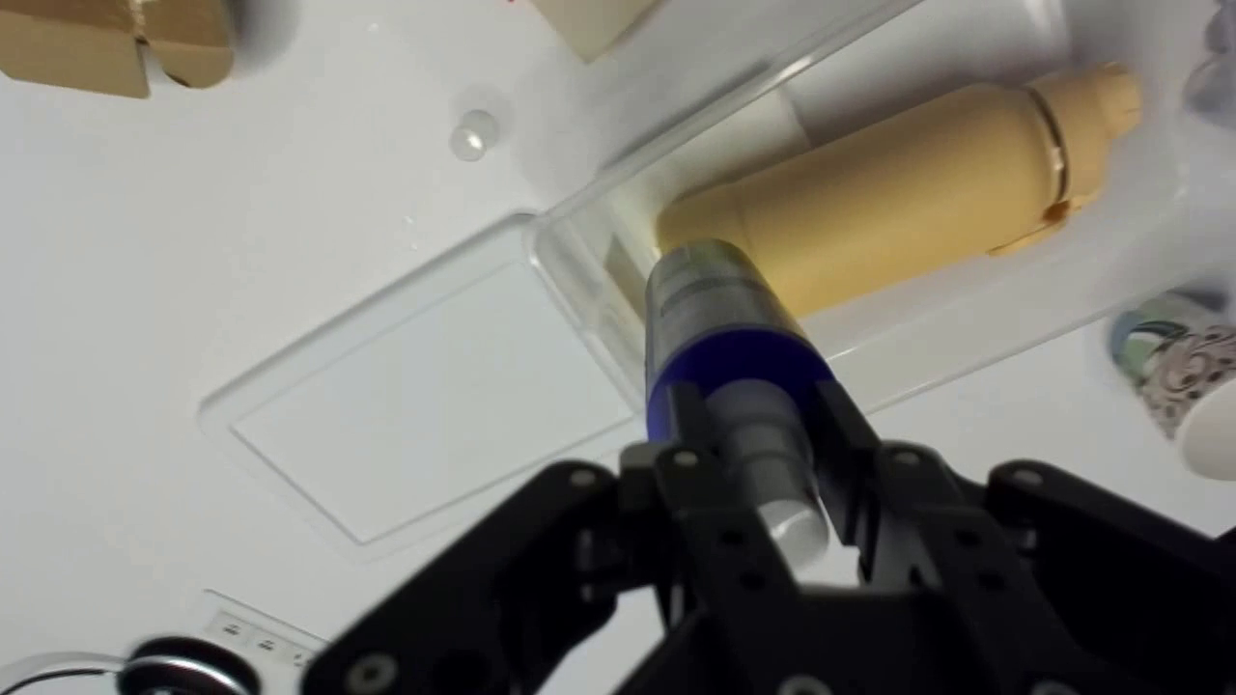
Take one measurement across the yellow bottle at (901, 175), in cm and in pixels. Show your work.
Actual size ≈ 8.4 cm
Edge pixels: (881, 123), (938, 267)
Apparent size = √((938 − 881)² + (267 − 123)²) = 155 px
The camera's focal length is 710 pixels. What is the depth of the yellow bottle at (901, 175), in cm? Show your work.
Depth = focal length × actual size ÷ apparent size = 710 × 8.4 ÷ 155 = 38.5 cm
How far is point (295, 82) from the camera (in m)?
0.428
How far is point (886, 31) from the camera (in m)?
0.401
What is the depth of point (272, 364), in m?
0.537
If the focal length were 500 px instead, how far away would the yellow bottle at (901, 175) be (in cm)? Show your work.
Depth = focal length × actual size ÷ apparent size = 500 × 8.4 ÷ 155 = 27.1 cm
